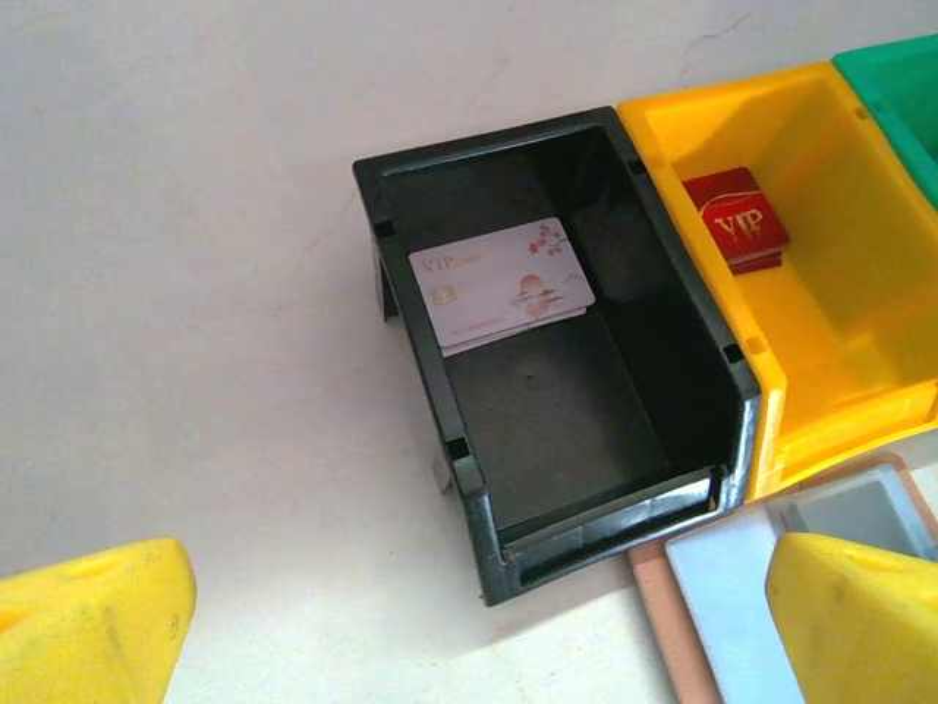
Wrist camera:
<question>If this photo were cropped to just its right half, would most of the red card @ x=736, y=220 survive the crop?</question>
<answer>Yes</answer>
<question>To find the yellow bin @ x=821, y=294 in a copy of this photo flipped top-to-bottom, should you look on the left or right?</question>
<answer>Right</answer>
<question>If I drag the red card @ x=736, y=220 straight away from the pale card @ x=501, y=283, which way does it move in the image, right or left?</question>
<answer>Right</answer>
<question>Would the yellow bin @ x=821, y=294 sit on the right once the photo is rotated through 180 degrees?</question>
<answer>No</answer>
